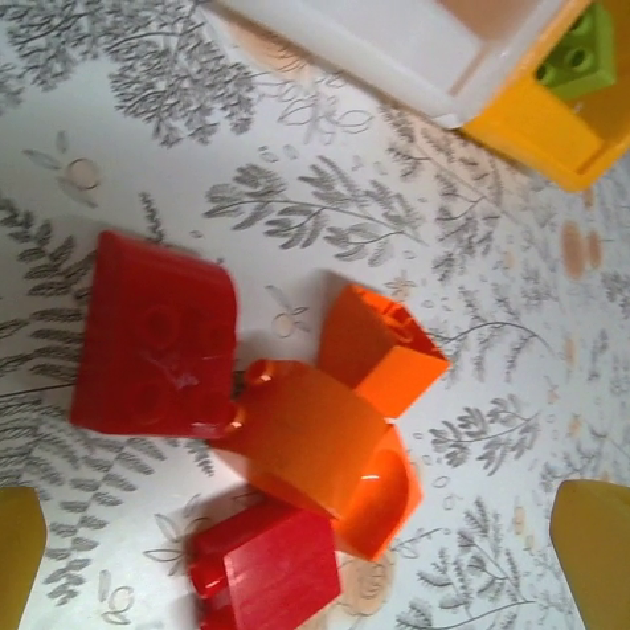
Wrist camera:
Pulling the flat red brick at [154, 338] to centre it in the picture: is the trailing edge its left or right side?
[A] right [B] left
B
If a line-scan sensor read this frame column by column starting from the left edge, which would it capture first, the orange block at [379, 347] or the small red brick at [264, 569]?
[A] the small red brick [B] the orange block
A
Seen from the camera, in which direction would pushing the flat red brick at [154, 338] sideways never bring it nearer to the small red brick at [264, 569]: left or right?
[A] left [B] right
A
